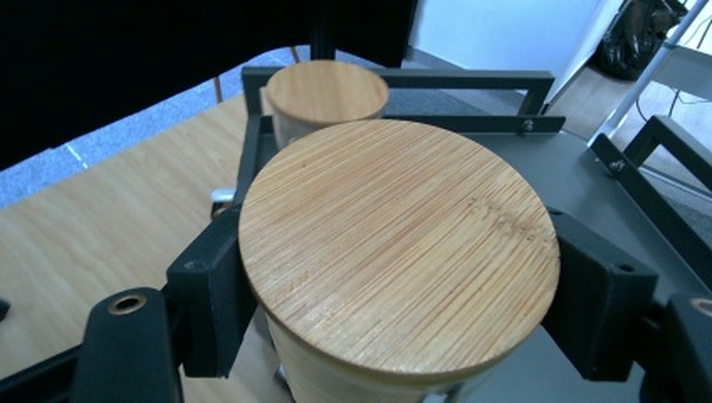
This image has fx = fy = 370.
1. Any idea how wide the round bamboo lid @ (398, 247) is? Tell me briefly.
A grasp on the round bamboo lid @ (398, 247) requires a jaw opening of about 5.4 cm.
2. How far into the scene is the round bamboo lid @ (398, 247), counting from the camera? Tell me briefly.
The round bamboo lid @ (398, 247) is at a depth of 6.1 cm.
